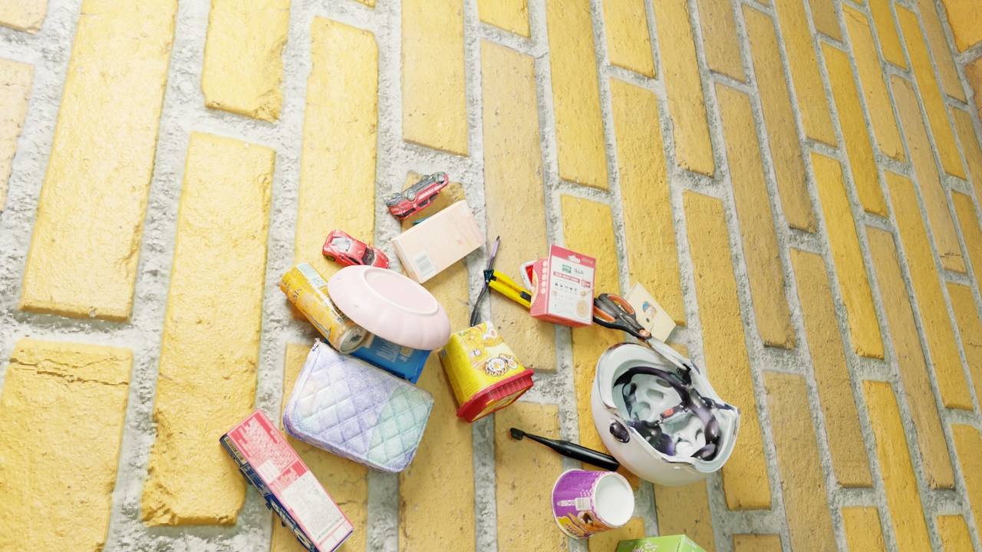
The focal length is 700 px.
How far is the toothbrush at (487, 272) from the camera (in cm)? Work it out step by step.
Edge pixels: (496, 237), (474, 326)
Physical size parallel to the image plane ≈ 15.9 cm
Apparent size = √((496 − 474)² + (326 − 237)²) = 92 px
Distance = focal length × physical size ÷ apparent size = 700 × 15.9 ÷ 92 = 121.0 cm
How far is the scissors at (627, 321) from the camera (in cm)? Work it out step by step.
Edge pixels: (593, 311), (696, 369)
Physical size parallel to the image plane ≈ 21.3 cm
Apparent size = √((696 − 593)² + (369 − 311)²) = 118 px
Distance = focal length × physical size ÷ apparent size = 700 × 21.3 ÷ 118 = 126.4 cm
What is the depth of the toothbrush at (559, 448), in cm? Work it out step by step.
Edge pixels: (509, 430), (619, 465)
Physical size parallel to the image plane ≈ 19.3 cm
Apparent size = √((619 − 509)² + (465 − 430)²) = 115 px
Distance = focal length × physical size ÷ apparent size = 700 × 19.3 ÷ 115 = 117.5 cm
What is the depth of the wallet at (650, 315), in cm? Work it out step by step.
Edge pixels: (629, 290), (668, 336)
Physical size parallel to the image plane ≈ 11.7 cm
Apparent size = √((668 − 629)² + (336 − 290)²) = 60 px
Distance = focal length × physical size ÷ apparent size = 700 × 11.7 ÷ 60 = 136.5 cm
